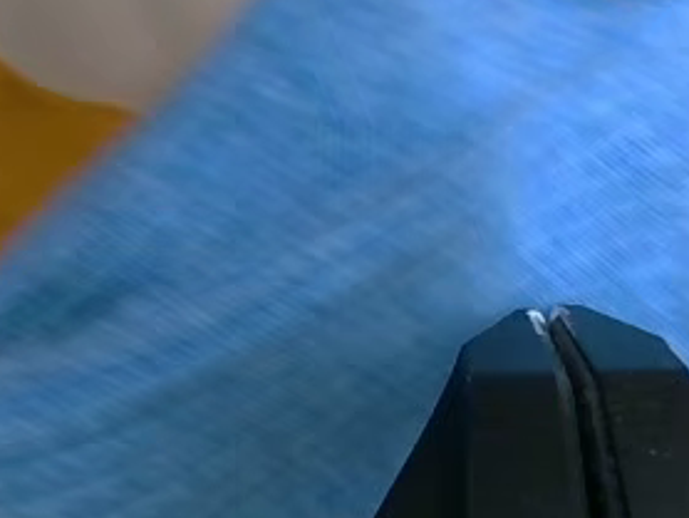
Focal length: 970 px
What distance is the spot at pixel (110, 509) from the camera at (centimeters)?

8.3cm.

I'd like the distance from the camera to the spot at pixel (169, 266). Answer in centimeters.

9.0cm.

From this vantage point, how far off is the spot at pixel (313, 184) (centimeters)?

9.4cm.

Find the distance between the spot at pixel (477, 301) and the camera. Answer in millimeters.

94mm.

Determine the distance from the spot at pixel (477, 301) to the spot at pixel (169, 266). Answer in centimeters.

2.9cm.

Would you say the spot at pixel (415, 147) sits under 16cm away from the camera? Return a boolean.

True

